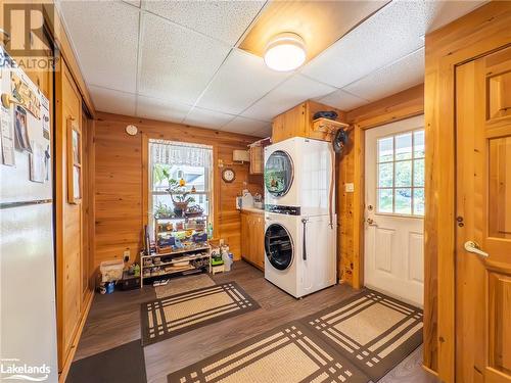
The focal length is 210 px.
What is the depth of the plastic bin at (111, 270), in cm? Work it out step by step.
Opposite edges: (99, 268), (123, 268)
Actual size ≈ 30.9 cm
Size in the image = 123 - 99 = 24 px
Depth = focal length · actual size / size in the image = 210 · 30.9 / 24 = 270.4 cm
